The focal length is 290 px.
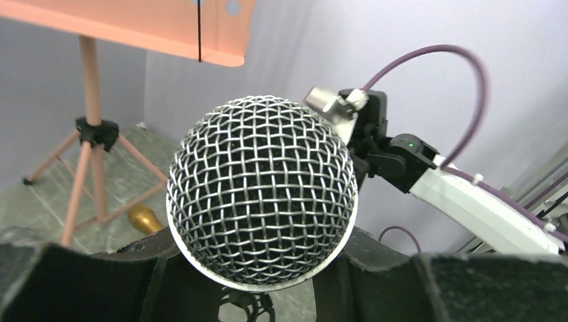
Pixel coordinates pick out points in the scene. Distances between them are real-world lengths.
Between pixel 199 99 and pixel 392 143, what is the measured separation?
0.587 m

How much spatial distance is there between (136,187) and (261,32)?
486mm

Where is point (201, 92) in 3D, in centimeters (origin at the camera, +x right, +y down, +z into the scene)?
(-23.1, -19.6, 81.2)

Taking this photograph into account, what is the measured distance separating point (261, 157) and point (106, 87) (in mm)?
821

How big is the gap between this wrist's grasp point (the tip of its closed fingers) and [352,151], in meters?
0.300

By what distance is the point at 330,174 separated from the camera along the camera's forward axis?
0.080 metres

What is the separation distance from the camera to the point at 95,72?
1.323ft

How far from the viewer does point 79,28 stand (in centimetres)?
31.1

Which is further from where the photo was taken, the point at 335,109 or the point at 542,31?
the point at 542,31

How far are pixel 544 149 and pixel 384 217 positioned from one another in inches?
15.12

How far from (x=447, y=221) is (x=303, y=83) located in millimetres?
518

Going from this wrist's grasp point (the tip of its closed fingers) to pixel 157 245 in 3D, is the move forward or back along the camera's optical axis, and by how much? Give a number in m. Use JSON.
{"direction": "back", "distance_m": 0.060}

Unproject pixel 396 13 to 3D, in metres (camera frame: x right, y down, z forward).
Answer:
(0.227, -0.299, 0.576)

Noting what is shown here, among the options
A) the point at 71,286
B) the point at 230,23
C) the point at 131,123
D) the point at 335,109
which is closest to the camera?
the point at 71,286

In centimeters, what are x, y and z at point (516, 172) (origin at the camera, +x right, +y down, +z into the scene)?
(52.4, 2.2, 64.3)

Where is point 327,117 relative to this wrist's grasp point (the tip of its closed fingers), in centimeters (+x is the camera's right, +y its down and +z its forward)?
(6.2, -7.4, 21.4)

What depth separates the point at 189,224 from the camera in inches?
3.08

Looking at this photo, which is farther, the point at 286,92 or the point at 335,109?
the point at 286,92

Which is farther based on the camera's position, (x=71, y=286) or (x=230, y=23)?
(x=230, y=23)

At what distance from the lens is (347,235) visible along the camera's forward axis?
0.288 feet

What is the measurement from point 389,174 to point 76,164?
2.384 feet

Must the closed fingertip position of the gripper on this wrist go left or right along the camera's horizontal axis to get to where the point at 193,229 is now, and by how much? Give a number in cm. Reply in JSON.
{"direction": "left", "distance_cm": 1.8}

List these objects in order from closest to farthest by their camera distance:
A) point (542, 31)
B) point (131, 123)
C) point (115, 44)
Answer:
point (542, 31) < point (115, 44) < point (131, 123)

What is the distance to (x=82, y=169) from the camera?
1.428ft

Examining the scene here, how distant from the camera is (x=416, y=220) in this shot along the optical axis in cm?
78.2

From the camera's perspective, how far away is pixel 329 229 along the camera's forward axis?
80 mm

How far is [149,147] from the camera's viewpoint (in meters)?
0.844
